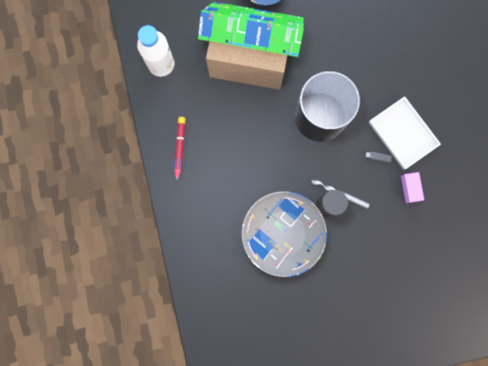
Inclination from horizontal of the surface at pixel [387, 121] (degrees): 0
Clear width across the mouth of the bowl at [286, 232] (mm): 136
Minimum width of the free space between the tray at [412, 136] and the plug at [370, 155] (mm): 4
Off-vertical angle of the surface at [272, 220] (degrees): 90
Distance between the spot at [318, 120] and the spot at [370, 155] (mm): 110
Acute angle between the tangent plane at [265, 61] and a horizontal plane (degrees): 0
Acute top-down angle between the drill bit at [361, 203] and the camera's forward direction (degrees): 64
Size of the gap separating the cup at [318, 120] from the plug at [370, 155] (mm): 57
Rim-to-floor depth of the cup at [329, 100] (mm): 101
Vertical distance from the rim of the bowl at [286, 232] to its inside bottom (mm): 33
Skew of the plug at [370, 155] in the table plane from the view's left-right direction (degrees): 11
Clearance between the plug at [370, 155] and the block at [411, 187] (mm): 30
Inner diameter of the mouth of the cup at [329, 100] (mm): 88
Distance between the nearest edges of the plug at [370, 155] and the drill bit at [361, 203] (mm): 73
